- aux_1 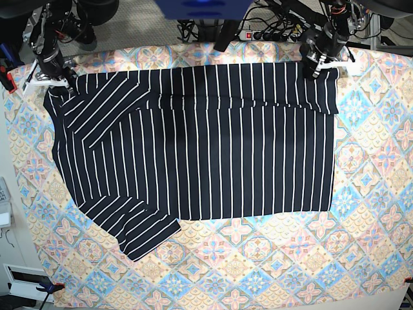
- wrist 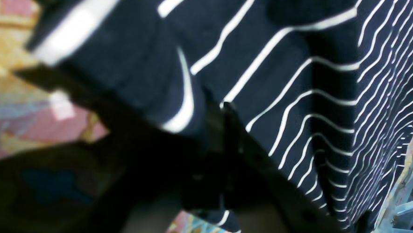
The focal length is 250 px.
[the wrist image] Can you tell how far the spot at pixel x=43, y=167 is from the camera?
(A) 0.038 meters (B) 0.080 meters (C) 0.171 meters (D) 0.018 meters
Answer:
B
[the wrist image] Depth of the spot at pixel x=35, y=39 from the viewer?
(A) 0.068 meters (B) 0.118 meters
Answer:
A
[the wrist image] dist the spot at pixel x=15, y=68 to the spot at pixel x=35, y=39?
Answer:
0.010 meters
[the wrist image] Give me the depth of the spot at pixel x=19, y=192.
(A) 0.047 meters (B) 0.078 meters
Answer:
B
